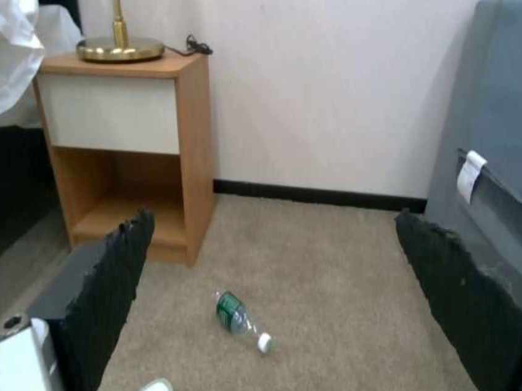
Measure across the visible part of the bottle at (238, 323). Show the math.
Physical size ~ 6.0 cm
Edge pixels: (229, 332), (249, 315)
Size in the image = sqrt((249 - 229)**2 + (332 - 315)**2) = 26 px
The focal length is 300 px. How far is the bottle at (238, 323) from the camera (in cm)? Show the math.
Depth = focal length * physical size / size in the image = 300 * 6.0 / 26 = 69.2 cm
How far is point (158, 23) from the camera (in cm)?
102.3
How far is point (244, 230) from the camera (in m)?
1.06
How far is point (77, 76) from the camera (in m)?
0.71
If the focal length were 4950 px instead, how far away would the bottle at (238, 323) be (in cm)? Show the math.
Depth = focal length * physical size / size in the image = 4950 * 6.0 / 26 = 1142.3 cm
